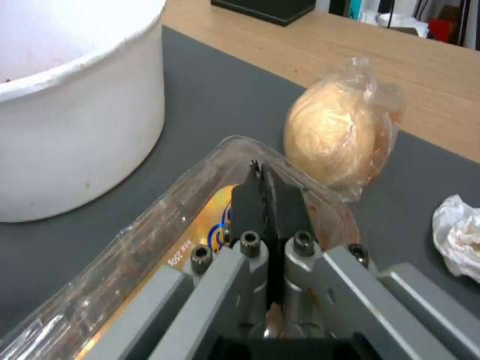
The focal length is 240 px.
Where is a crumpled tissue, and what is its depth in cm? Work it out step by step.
Pixel: (457, 235)
Edges: (456, 194), (456, 276)
Size in the image = 276 - 194 = 82 px
Actual size ≈ 5.9 cm
Depth = focal length × actual size / size in the image = 240 × 5.9 / 82 = 17.3 cm
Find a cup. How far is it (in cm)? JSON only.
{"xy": [100, 135], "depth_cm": 18.2}
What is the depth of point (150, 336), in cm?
6.4
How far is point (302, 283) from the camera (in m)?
0.09
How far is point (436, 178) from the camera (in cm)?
21.6
